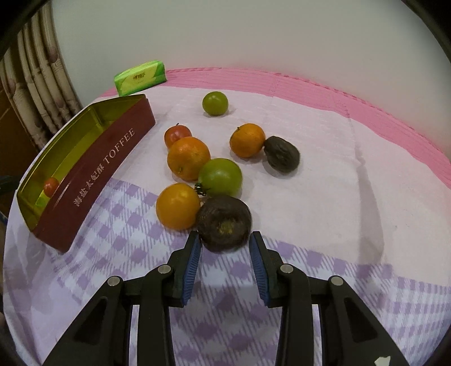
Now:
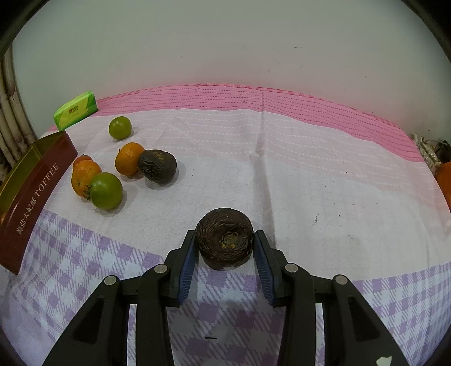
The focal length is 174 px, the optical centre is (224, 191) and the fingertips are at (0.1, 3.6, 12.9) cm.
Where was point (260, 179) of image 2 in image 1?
[366, 185]
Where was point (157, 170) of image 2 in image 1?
[290, 160]
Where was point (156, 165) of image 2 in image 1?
[289, 155]
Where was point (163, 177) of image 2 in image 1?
[287, 167]
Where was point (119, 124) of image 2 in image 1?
[216, 98]
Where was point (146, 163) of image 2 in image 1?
[281, 150]
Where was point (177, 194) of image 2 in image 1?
[301, 185]
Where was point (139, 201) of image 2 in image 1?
[262, 187]
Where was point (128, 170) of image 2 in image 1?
[249, 152]
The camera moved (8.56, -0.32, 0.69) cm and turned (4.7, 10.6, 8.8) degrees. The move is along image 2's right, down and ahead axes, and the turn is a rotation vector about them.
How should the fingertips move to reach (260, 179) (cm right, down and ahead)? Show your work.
Same point in image 1: (366, 185)
Lens distortion: too large to triangulate
Depth by eye ≈ 16.3 cm
Right of the camera = (x - centre x) × depth / focal length = (260 - 224) × 16.3 / 174 = 3.4 cm
Down from the camera = (y - centre y) × depth / focal length = (179 - 191) × 16.3 / 174 = -1.1 cm
From the fingertips = (right, down, depth) - fingertips = (3.4, -1.1, 16.3) - (0.1, 3.6, 12.9) = (3.3, -4.7, 3.4) cm
Is that point where the fingertips would close? no
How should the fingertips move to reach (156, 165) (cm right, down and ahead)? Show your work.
Same point in image 1: (289, 155)
Lens distortion: too large to triangulate
Depth by eye ≈ 14.3 cm
Right of the camera ≈ -6.0 cm
Down from the camera ≈ -2.3 cm
From the fingertips = (right, down, depth) - fingertips = (-6.0, -2.3, 14.3) - (0.1, 3.6, 12.9) = (-6.1, -5.9, 1.4) cm
Is that point where the fingertips would close? no
